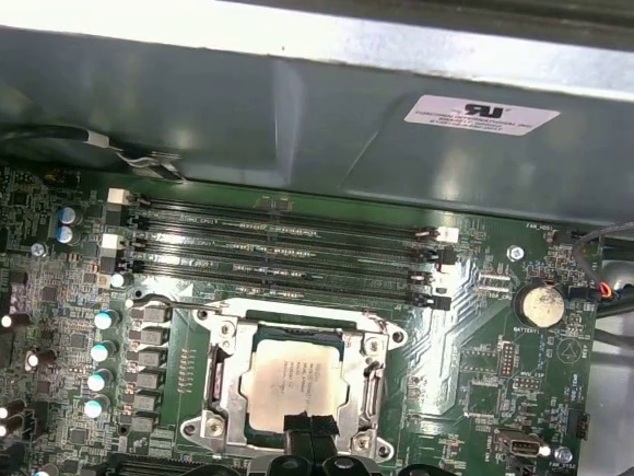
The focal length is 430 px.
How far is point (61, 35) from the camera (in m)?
0.062
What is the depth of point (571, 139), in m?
0.106
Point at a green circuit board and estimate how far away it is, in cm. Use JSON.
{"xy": [474, 372], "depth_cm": 21.1}
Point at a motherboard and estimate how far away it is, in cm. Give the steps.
Pixel: (173, 316)
Endpoints: (9, 343), (588, 363)
Size in the image = √((588 − 9)² + (363 − 343)²) = 579 px
Real size ≈ 28.5 cm
Depth = focal length × real size / size in the image = 430 × 28.5 / 579 = 21.2 cm
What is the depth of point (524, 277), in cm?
21.1
